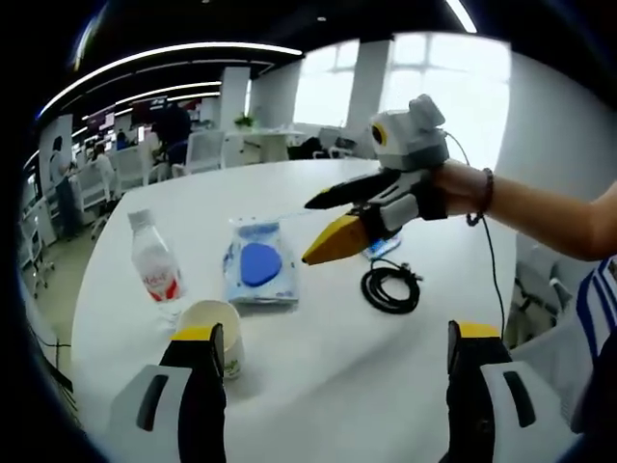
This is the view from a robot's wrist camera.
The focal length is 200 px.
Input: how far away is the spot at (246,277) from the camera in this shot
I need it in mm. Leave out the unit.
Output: 314
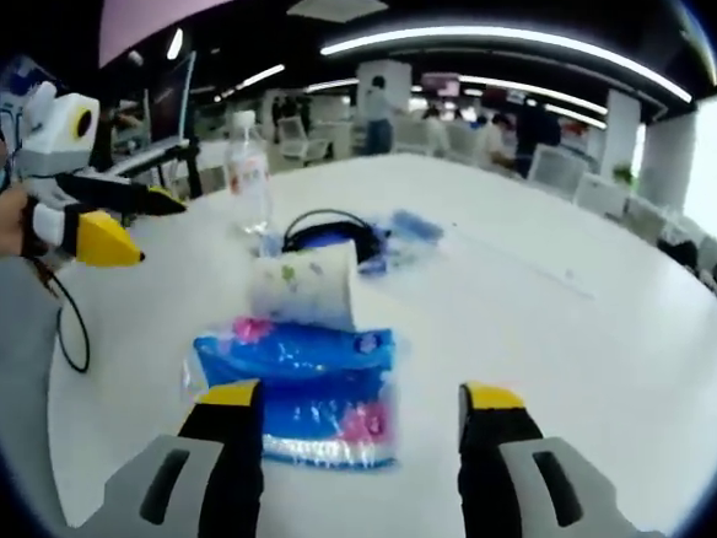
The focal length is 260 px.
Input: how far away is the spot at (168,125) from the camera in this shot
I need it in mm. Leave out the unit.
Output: 445
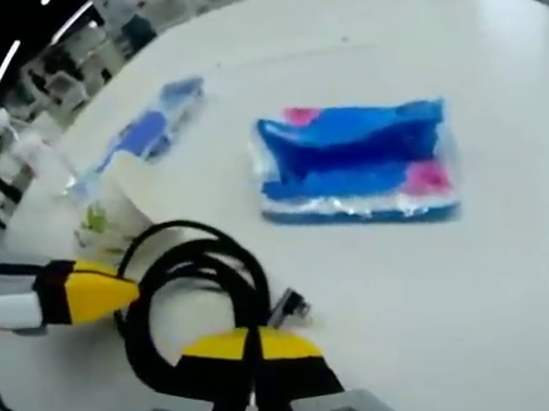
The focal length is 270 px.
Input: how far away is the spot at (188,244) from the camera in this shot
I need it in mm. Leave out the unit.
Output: 177
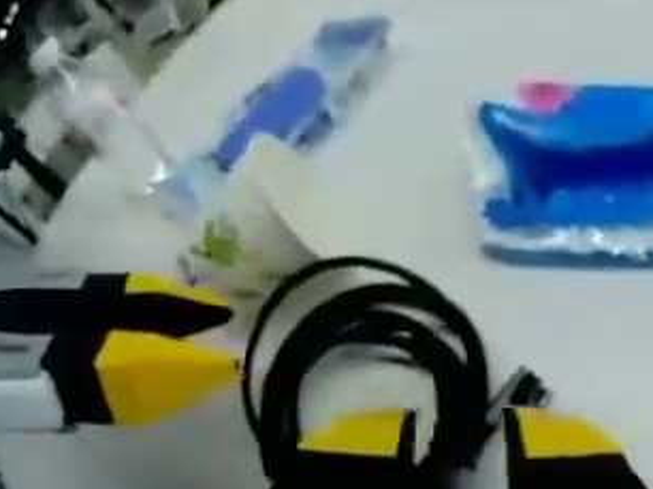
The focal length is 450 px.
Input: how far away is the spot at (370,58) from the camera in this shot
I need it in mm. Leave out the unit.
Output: 328
